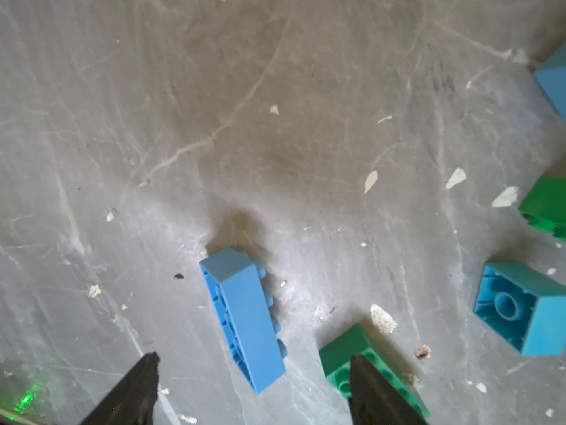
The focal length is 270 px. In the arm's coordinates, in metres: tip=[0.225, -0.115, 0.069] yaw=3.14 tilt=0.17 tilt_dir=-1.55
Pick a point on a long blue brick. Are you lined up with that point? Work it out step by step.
Long blue brick: pixel (244, 318)
Spot straight below the gripper: (249, 311)
Gap right in the image ≈ -0.003 m
Gap up in the image ≈ -0.003 m
Image right, in the arm's axes = (cos(yaw), sin(yaw)) = (cos(3.14), sin(3.14)) = (-1.000, 0.002)
Image up, in the arm's axes = (-sin(yaw), cos(yaw)) = (-0.002, -1.000)
Move = gap right · image right + gap up · image up = -0.003 · (-1.000, 0.002) + (-0.003) · (-0.002, -1.000) = (0.003, 0.003) m
Goal = tip + move = (0.225, -0.115) + (0.003, 0.003) = (0.228, -0.112) m
Length of the move = √(0.003² + 0.003²) = 0.004 m
Lined up (within 0.02 m)? 0.004 < 0.02, so yes
